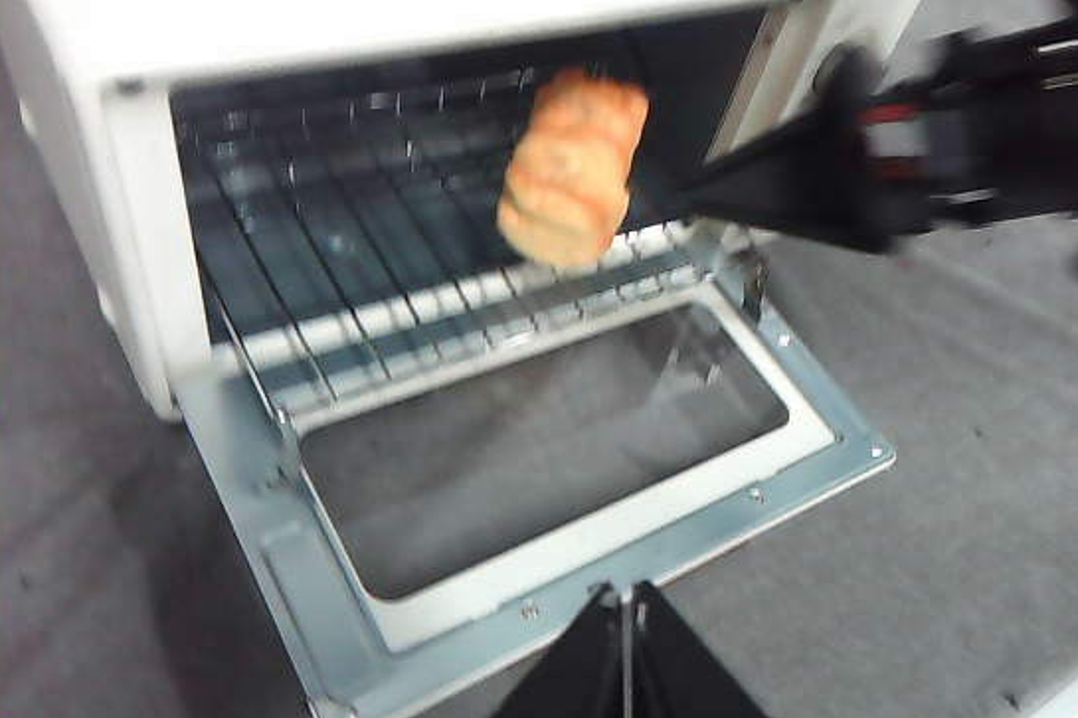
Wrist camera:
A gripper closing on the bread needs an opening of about 5.4 cm.
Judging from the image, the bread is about 8.6 cm long.
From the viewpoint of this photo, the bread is 38.9 cm away.
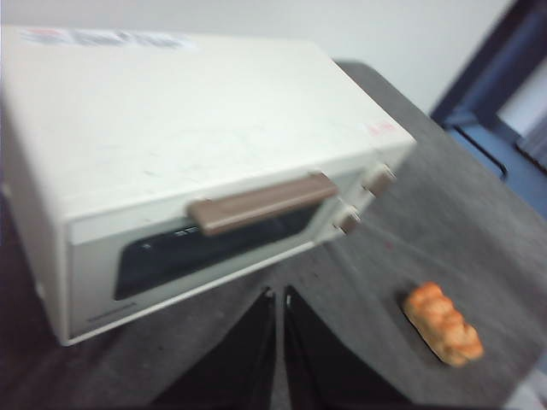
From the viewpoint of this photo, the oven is 28.4 cm away.
